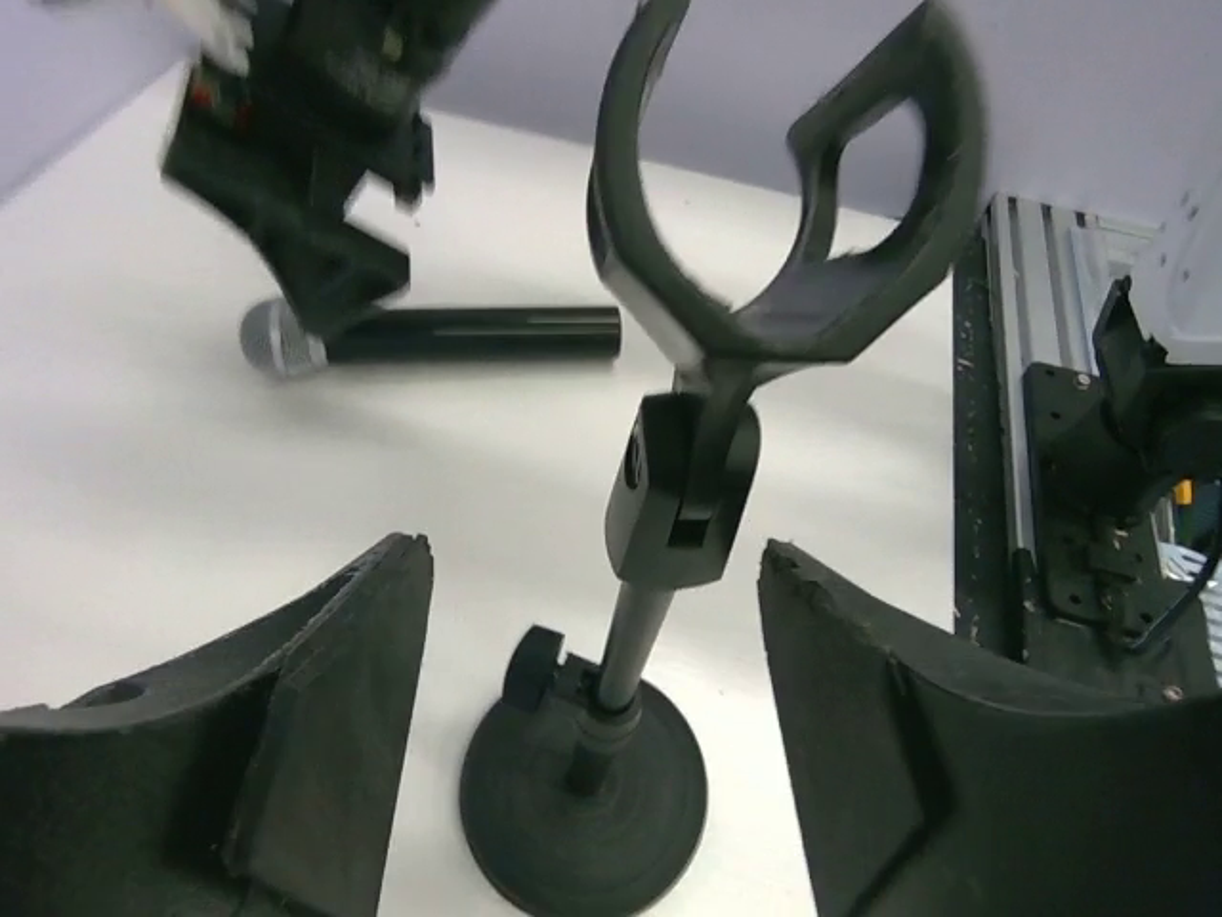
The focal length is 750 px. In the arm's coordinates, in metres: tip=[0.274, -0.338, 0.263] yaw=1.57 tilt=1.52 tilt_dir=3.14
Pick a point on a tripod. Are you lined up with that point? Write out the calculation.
Tripod: at (583, 791)
Spot straight below the gripper: (583, 719)
Gap right in the image ≈ 0.003 m
Gap up in the image ≈ 0.009 m (measured parallel to the ground, though from here the point appears below the landing spot)
Image right, in the arm's axes = (cos(yaw), sin(yaw)) = (cos(1.57), sin(1.57)) = (0.001, 1.000)
Image up, in the arm's axes = (-sin(yaw), cos(yaw)) = (-1.000, 0.001)
Move = gap right × image right + gap up × image up = 0.003 × (0.001, 1.000) + 0.009 × (-1.000, 0.001) = (-0.009, 0.003) m
New position = tip + move = (0.274, -0.338) + (-0.009, 0.003) = (0.265, -0.335) m
Length of the move = √((-0.009)² + 0.003²) = 0.009 m
Lined up (within 0.02 m)? 0.009 < 0.02, so yes
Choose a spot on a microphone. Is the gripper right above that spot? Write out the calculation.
Microphone: at (516, 333)
Spot straight below the gripper: (583, 719)
Gap right in the image ≈ -0.043 m
Gap up in the image ≈ 0.275 m
Image right, in the arm's axes = (cos(yaw), sin(yaw)) = (cos(1.57), sin(1.57)) = (0.001, 1.000)
Image up, in the arm's axes = (-sin(yaw), cos(yaw)) = (-1.000, 0.001)
Move = gap right × image right + gap up × image up = -0.043 × (0.001, 1.000) + 0.275 × (-1.000, 0.001) = (-0.275, -0.043) m
New position = tip + move = (0.274, -0.338) + (-0.275, -0.043) = (-0.001, -0.381) m
Length of the move = √((-0.275)² + (-0.043)²) = 0.278 m
Lined up (within 0.02 m)? 0.278 ≥ 0.02, so no
